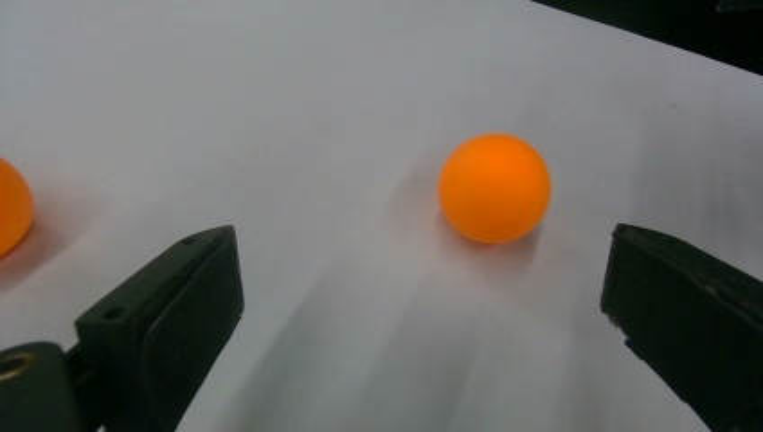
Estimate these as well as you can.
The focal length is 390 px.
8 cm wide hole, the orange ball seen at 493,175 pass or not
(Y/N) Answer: Y
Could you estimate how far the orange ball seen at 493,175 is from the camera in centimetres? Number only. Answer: 12.8
